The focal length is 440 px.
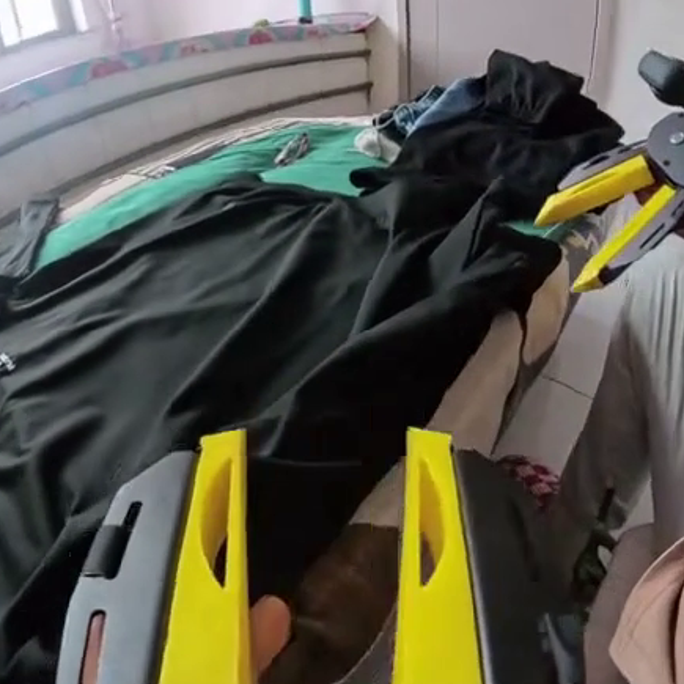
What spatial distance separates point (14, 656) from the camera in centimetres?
17.6

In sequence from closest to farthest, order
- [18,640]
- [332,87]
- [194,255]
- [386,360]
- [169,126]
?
[18,640] < [386,360] < [194,255] < [169,126] < [332,87]

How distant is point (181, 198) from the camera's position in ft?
2.524

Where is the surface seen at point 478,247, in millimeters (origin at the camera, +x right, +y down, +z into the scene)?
(148, -107, 476)

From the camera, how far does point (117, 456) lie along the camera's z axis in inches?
12.70

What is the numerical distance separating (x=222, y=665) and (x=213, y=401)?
31.9 centimetres

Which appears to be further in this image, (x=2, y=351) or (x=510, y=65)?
(x=510, y=65)

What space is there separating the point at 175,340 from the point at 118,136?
1625 millimetres

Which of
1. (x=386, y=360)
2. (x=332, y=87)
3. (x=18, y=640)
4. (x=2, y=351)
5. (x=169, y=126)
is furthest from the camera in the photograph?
(x=332, y=87)

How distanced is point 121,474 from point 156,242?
1.390 feet

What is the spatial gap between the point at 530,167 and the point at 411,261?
38.5 centimetres

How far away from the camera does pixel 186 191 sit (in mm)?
840

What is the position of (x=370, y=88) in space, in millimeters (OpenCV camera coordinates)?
(190, -1694, 2764)

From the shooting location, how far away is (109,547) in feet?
0.248

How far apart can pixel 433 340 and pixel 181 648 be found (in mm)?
342

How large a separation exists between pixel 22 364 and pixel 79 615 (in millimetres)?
482

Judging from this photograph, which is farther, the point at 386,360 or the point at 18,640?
the point at 386,360

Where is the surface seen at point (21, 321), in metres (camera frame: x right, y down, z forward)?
(-0.434, -0.049, 0.517)

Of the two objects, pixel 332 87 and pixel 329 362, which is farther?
pixel 332 87

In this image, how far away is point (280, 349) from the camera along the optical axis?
42.3 centimetres

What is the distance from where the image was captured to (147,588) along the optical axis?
67 millimetres

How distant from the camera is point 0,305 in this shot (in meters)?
0.531

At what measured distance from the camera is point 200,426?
1.101 feet
